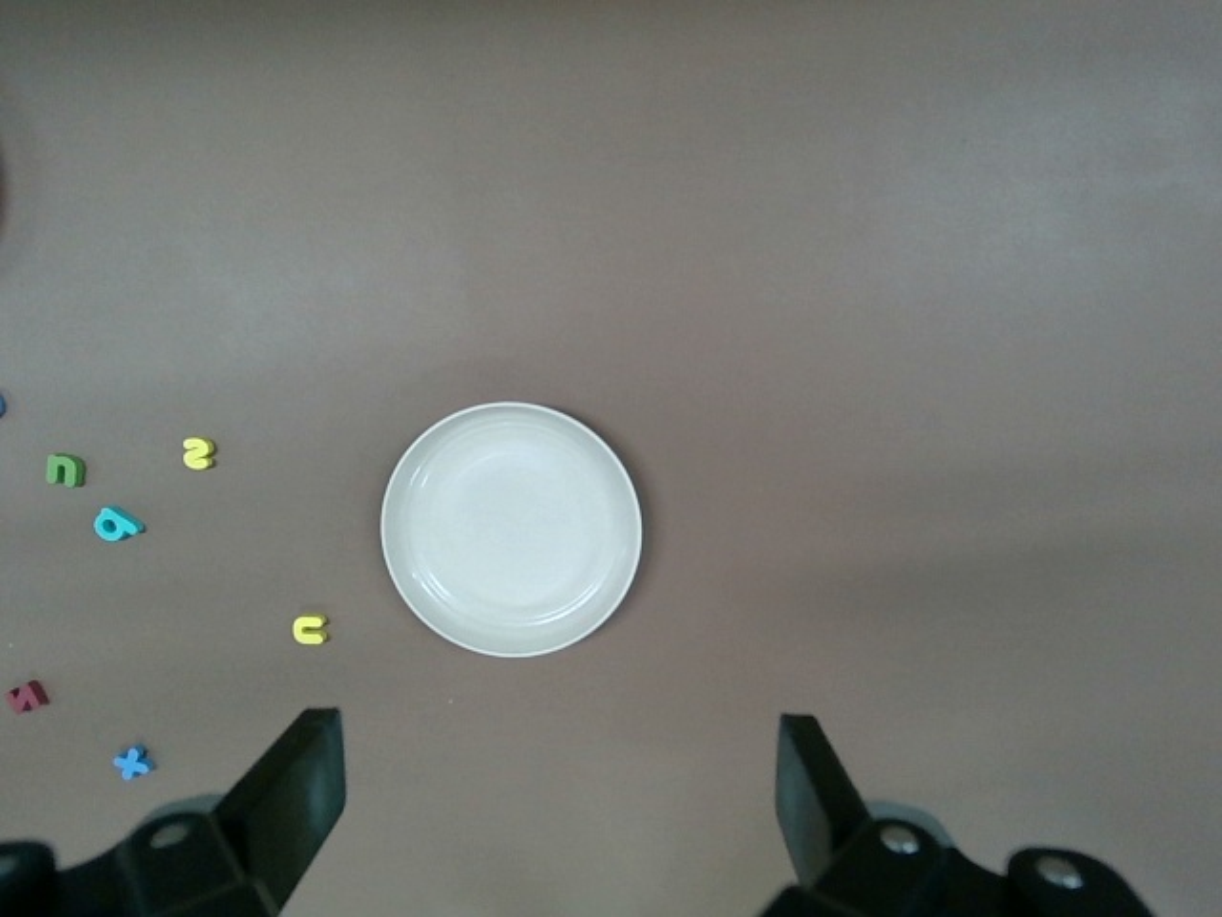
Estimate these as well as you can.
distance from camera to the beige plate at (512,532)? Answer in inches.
22.9 in

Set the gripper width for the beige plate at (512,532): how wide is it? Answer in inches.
7.9 in

